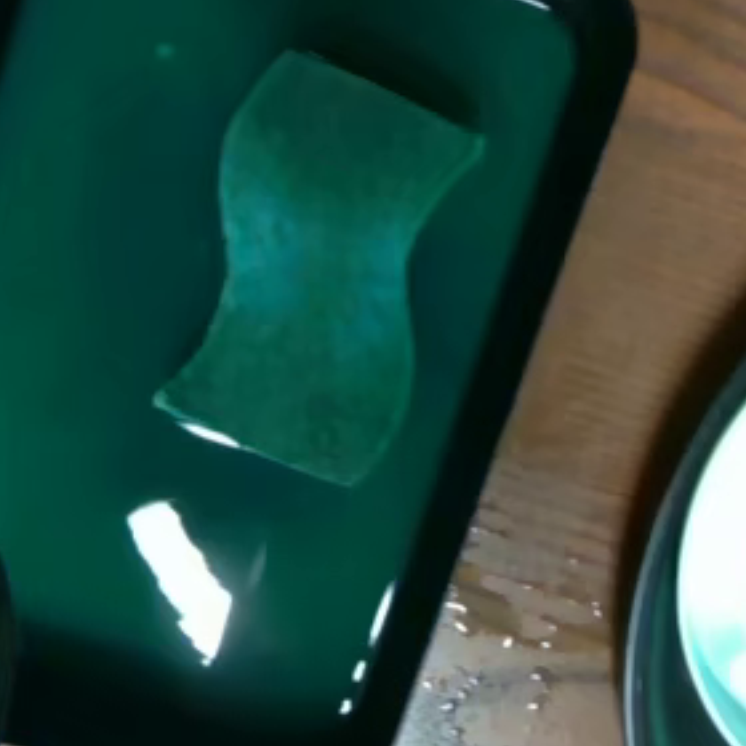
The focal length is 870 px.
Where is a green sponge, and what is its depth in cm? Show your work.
Position in the image: (345, 158)
Opposite edges: (264, 454), (370, 83)
Apparent size = sqrt((370 - 264)**2 + (454 - 83)**2) = 386 px
True size ~ 11.4 cm
Depth = focal length * true size / apparent size = 870 * 11.4 / 386 = 25.7 cm
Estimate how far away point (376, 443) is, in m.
0.266
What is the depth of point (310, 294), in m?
0.258
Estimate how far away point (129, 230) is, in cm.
27.7
